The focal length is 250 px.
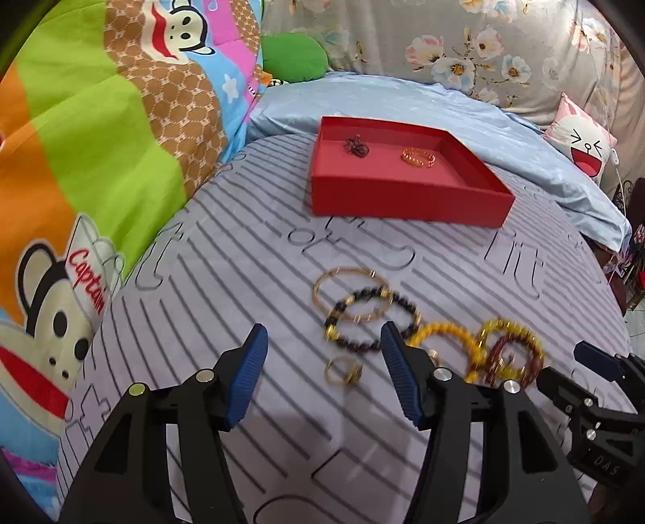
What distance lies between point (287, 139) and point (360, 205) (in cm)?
27.1

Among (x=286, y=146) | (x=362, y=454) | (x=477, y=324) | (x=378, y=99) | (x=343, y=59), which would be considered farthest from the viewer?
(x=343, y=59)

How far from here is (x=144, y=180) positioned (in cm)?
22.9

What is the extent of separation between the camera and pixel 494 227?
0.837 feet

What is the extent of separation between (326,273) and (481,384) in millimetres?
156

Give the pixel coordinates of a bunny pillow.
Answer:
(585, 145)

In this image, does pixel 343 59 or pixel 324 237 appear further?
pixel 343 59

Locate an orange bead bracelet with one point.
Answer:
(418, 157)

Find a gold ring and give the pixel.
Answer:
(343, 370)

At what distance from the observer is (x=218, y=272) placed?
20.7 centimetres

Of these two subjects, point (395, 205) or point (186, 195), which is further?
point (186, 195)

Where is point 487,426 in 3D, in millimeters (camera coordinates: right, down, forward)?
(56, 55, 56)

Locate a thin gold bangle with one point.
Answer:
[323,282]

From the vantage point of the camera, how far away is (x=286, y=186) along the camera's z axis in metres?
0.304

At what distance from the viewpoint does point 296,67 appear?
765mm

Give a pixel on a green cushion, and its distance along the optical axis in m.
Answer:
(294, 57), 0.746 m

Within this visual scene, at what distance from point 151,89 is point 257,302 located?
1.029 feet

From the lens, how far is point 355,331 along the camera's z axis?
0.174m

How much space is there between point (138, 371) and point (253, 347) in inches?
5.14

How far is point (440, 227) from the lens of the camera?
25.2cm

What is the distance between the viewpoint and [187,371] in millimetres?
146

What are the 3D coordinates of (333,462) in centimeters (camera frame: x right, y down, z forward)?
(0.7, 11.9, 11.2)

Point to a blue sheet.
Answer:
[524,141]
